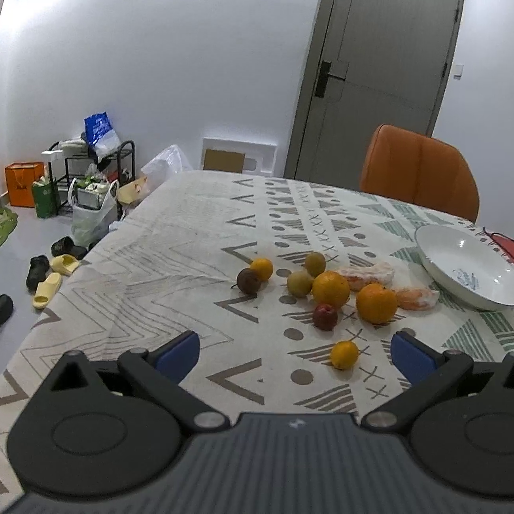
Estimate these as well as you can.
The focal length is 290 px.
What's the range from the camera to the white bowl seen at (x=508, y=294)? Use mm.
369 mm
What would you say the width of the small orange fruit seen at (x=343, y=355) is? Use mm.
24 mm
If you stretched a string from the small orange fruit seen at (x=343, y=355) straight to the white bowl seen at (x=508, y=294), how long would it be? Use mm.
322 mm
